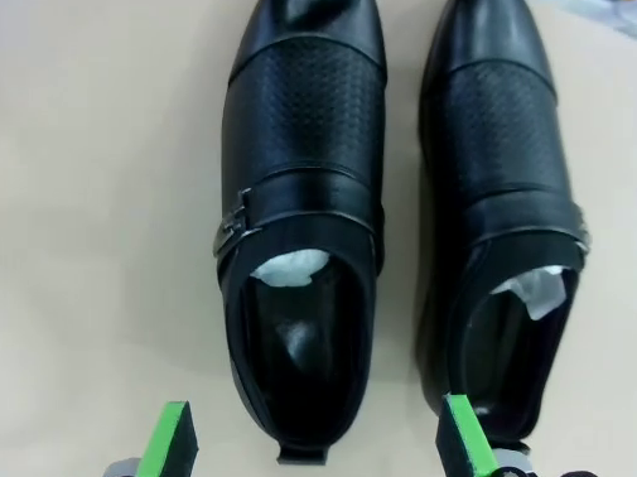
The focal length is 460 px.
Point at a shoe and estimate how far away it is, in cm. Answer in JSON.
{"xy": [300, 234], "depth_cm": 18.4}
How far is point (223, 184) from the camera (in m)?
0.22
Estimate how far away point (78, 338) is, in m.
0.29
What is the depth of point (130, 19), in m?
0.23
